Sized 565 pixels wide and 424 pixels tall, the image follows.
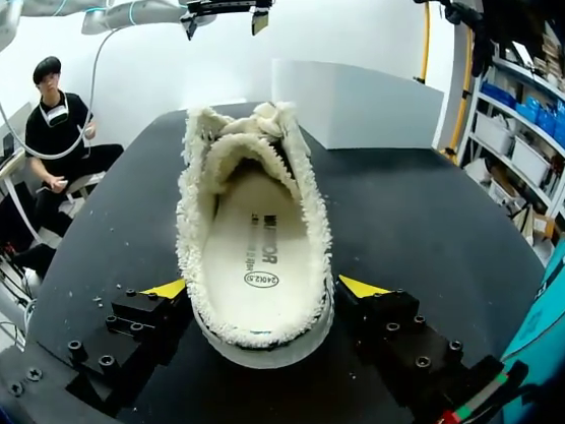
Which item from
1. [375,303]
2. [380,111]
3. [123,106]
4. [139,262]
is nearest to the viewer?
[375,303]

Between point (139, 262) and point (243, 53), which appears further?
point (243, 53)

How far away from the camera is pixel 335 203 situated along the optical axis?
0.226 meters

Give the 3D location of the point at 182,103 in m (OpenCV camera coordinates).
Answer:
(-0.652, -0.718, 1.177)

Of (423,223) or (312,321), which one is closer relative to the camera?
(312,321)

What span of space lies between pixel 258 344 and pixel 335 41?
164.8cm

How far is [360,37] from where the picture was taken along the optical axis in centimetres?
108.7

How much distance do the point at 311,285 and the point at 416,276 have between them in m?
0.125

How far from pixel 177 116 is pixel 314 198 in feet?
1.888

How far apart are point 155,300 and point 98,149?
1338 mm

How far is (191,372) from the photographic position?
94mm

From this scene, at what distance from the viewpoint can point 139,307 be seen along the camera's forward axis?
0.063 meters

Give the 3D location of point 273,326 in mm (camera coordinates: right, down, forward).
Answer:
(-3, 46, 77)

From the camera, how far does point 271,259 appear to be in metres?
0.112

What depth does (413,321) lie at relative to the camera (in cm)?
6.5

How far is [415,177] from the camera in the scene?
0.285 m

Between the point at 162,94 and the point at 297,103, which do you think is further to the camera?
the point at 162,94

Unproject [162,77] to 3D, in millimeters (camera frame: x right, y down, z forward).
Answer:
(-749, -850, 1006)

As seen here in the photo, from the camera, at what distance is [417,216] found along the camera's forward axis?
0.215 m

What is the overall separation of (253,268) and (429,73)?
221.1 cm

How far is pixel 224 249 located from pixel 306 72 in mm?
361

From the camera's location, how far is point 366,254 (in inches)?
6.83

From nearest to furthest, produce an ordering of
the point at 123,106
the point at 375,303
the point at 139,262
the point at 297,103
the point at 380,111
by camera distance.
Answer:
the point at 375,303 → the point at 139,262 → the point at 380,111 → the point at 297,103 → the point at 123,106
